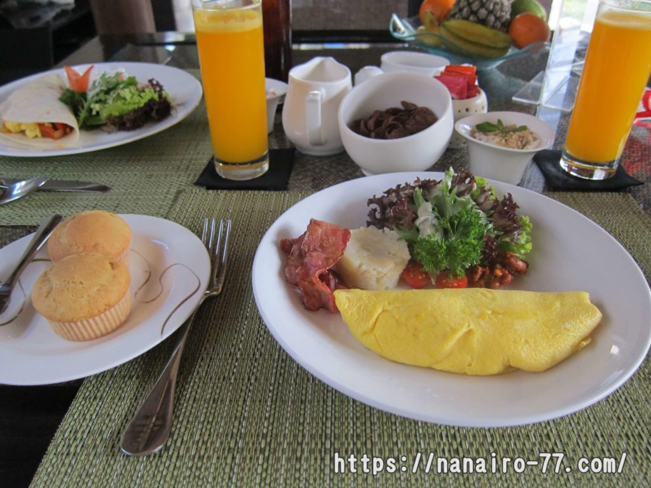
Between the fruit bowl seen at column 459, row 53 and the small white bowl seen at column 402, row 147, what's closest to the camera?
small white bowl
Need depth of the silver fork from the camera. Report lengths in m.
0.406
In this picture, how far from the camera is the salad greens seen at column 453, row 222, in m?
0.486
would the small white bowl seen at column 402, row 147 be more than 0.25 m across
No
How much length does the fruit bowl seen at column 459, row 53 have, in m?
0.221
